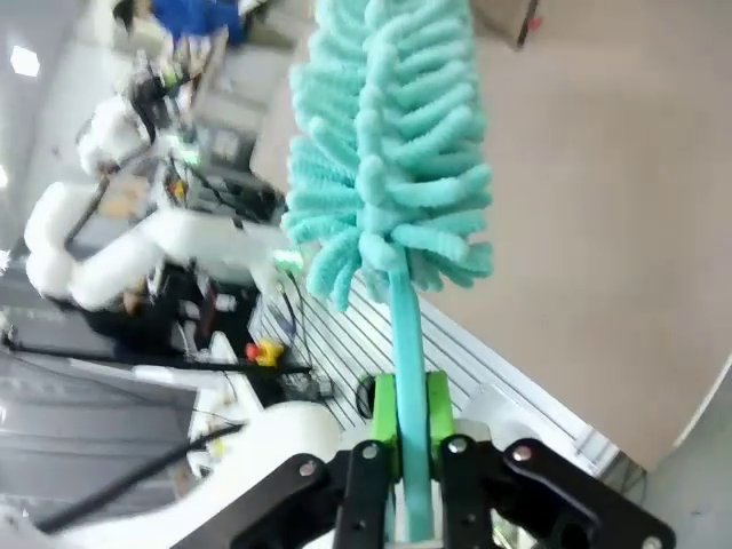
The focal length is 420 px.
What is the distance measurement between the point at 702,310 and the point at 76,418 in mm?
4283

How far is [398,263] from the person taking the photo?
0.128 metres

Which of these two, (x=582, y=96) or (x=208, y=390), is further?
(x=208, y=390)

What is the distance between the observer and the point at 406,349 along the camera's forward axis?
13.0 cm

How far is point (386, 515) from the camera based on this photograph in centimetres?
8.2

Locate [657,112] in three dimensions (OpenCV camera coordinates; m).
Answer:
(0.315, -0.181, 0.329)

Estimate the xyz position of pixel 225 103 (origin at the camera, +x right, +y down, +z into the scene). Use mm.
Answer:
(-904, -1250, 2585)

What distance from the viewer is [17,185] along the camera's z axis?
3961 millimetres

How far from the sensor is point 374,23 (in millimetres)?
127

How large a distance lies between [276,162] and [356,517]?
3.404ft

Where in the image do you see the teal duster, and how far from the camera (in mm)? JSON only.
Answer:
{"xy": [389, 160], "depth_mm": 124}

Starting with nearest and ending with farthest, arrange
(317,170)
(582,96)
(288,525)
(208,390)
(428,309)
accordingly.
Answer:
(288,525)
(317,170)
(582,96)
(428,309)
(208,390)

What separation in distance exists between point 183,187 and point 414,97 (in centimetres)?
266.9

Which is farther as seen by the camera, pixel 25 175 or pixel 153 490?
pixel 25 175

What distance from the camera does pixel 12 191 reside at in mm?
3865

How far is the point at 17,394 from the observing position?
9.443 ft

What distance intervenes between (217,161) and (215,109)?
1.464 feet

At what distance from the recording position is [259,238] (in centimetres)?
102.2
